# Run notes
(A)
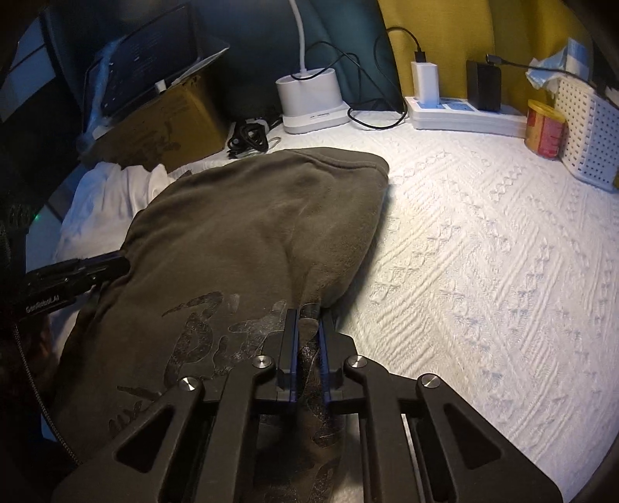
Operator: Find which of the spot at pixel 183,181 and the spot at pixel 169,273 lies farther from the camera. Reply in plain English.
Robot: The spot at pixel 183,181 lies farther out.
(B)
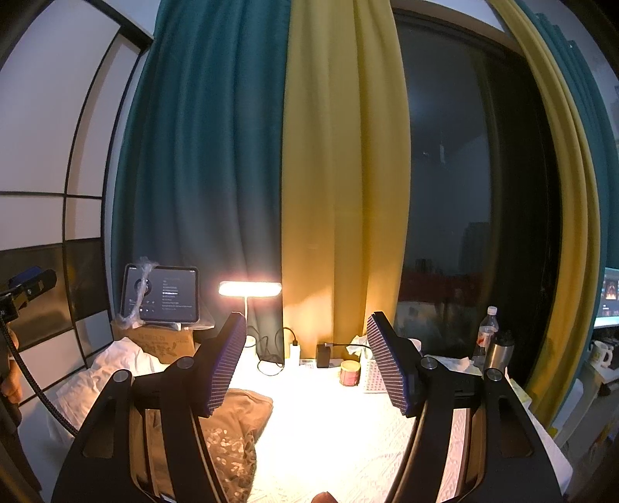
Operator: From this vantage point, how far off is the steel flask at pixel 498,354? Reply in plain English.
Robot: Around 45.8 centimetres.
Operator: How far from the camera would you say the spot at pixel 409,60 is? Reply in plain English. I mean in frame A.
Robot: About 21.9 centimetres from the camera.
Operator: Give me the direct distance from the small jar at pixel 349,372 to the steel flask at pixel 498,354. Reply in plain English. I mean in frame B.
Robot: roughly 44.2 centimetres
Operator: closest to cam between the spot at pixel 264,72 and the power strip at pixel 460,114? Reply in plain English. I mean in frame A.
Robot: Looks like the power strip at pixel 460,114.
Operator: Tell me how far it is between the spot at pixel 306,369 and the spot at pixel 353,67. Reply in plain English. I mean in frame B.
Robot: Approximately 87.0 centimetres.
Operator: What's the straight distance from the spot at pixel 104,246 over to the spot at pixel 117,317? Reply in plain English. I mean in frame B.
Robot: Roughly 23.8 centimetres in a straight line.
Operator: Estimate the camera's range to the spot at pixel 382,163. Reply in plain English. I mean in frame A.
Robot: Close to 18.2 centimetres.
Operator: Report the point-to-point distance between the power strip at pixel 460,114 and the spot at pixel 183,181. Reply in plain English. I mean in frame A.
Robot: It comes to 32.8 centimetres.
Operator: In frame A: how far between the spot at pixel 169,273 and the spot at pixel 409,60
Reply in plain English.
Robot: It's about 36.8 centimetres.
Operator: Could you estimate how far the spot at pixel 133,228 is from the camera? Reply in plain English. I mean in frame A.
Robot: 18.8 centimetres or so.
